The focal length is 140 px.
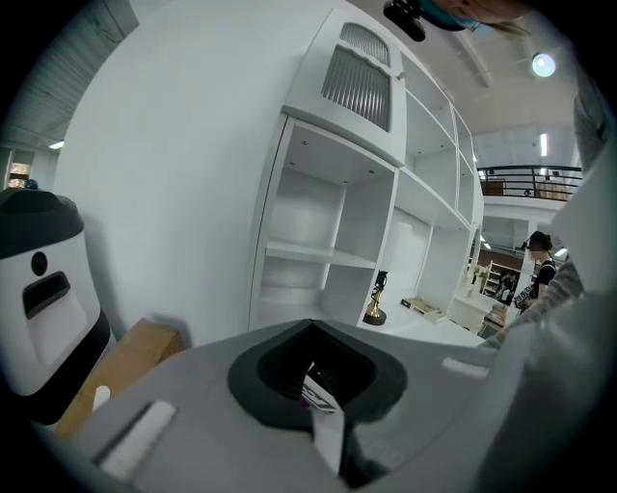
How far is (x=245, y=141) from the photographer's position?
38.4 centimetres

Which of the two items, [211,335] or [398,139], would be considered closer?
[398,139]

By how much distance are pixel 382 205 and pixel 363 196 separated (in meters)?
0.087

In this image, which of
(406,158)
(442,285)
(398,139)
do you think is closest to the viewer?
(398,139)

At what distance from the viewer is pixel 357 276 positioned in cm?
38.8

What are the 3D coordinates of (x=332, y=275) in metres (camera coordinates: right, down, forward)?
(0.077, 0.100, 0.514)

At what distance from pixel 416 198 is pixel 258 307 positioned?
675 millimetres

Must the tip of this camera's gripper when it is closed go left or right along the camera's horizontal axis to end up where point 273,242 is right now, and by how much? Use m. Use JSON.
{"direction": "left", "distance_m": 0.093}

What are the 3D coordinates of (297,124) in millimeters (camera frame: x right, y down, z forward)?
(-24, -223, 215)

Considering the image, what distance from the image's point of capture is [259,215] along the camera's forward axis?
9.04 inches

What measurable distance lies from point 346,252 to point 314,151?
0.949 ft

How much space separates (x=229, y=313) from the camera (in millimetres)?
477

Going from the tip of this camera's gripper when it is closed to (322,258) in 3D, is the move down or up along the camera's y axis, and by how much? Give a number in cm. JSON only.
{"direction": "up", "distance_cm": 3.3}

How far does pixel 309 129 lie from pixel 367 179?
23.4cm

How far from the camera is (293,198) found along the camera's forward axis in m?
0.474

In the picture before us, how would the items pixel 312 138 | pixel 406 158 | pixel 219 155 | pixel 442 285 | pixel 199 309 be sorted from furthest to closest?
pixel 442 285, pixel 406 158, pixel 199 309, pixel 219 155, pixel 312 138

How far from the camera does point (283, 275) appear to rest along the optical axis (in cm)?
51.5

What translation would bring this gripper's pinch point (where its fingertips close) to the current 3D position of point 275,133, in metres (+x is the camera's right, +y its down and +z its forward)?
(-0.069, -0.252, 0.100)

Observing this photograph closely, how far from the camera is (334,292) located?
488 millimetres

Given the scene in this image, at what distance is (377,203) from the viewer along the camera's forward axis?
0.351 metres

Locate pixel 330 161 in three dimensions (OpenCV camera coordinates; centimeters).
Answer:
(4.9, -22.1, 33.5)

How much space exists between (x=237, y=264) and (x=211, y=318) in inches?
9.78

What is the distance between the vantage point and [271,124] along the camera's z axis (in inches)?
15.56

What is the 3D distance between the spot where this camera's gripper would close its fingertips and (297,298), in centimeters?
44.5

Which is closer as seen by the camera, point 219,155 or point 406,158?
point 219,155

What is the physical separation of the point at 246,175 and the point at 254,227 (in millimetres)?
288

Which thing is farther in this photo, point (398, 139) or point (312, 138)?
point (398, 139)
